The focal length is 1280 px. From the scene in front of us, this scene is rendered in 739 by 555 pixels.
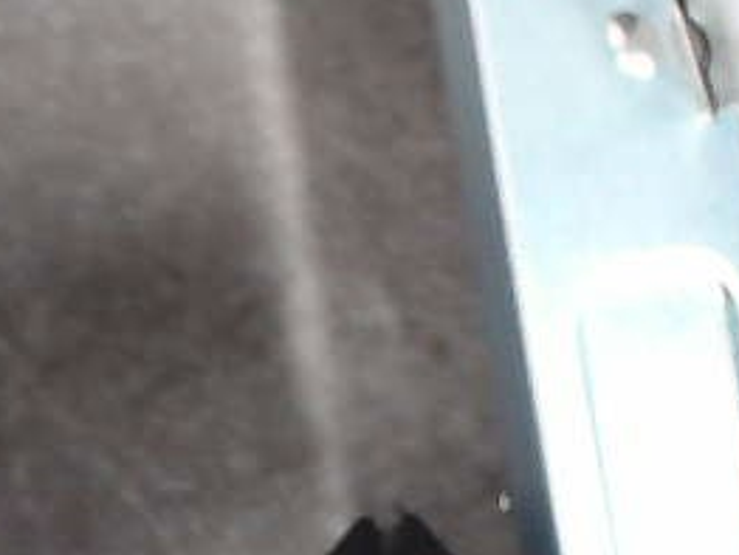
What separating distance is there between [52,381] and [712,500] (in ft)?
0.22

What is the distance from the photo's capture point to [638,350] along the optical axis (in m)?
0.12

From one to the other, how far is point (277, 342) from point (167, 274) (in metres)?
0.01

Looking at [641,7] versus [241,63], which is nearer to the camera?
[641,7]

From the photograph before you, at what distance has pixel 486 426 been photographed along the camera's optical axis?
6.22 inches

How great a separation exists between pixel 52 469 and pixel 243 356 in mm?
24

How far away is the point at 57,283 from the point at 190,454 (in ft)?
0.08

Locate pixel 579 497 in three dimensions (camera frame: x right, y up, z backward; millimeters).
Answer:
(18, -19, -110)

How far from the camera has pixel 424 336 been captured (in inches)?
6.10

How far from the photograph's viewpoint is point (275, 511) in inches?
5.65

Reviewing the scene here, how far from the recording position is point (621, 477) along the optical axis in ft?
0.37

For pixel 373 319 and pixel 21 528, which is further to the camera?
pixel 373 319

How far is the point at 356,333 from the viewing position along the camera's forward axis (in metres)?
0.15

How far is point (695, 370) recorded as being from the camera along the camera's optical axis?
11.8 centimetres

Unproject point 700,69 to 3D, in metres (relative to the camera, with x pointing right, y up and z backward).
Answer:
(0.032, 0.020, -0.123)

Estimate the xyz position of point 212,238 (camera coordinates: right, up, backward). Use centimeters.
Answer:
(-1.7, 0.4, -14.3)

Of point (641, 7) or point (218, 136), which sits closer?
point (641, 7)

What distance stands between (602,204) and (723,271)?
1.6 cm

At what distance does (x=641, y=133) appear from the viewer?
0.389ft

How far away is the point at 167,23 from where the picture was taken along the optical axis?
0.14 m

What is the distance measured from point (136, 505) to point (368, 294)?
36 mm
